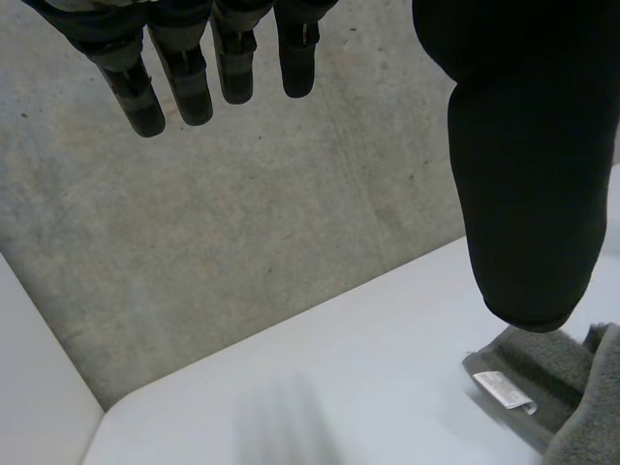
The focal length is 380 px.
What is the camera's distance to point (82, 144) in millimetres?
571

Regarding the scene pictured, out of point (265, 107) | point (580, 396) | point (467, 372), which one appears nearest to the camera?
point (580, 396)

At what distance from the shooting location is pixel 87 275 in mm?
612

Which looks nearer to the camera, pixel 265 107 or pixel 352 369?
pixel 352 369

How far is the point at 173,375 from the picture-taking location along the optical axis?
2.173ft

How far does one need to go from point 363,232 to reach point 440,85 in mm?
300

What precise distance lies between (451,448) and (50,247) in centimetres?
61.6

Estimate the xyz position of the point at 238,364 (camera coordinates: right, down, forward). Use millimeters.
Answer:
(-117, 210, 617)

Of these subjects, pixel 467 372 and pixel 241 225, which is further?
pixel 241 225

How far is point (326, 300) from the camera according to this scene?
711 millimetres

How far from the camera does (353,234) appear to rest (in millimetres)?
701

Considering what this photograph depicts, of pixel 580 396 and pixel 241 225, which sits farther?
pixel 241 225

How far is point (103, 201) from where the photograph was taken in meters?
0.59

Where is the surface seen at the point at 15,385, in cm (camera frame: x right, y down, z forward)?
(-37.5, 19.0, 47.8)

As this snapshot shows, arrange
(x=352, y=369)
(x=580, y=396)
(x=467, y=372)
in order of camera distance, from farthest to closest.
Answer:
(x=352, y=369)
(x=467, y=372)
(x=580, y=396)

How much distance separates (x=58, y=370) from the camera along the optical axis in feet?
1.90

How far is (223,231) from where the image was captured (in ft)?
2.12

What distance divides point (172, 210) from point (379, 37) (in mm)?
451

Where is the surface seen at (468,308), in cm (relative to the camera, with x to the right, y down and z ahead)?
(21.8, 10.1, 52.5)

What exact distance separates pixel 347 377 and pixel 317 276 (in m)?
0.24

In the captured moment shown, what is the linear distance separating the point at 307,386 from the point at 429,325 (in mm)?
185

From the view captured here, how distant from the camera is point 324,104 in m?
0.64

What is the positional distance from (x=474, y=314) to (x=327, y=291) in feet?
0.91
